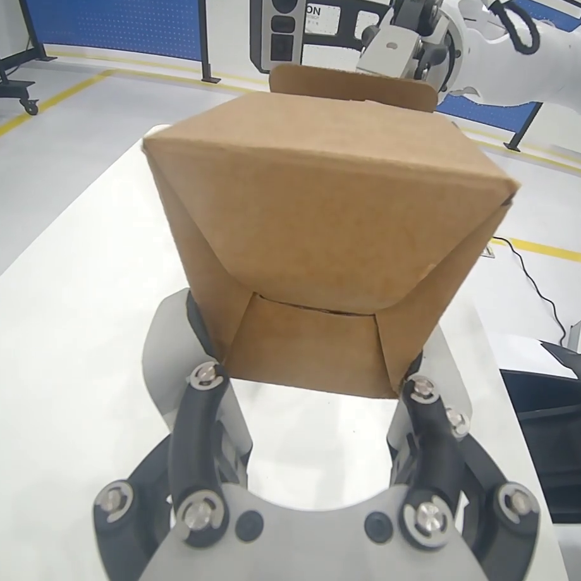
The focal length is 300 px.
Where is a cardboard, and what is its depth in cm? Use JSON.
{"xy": [330, 225], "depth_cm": 6.8}
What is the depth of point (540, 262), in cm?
169.0
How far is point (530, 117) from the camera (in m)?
2.605
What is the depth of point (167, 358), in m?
0.089
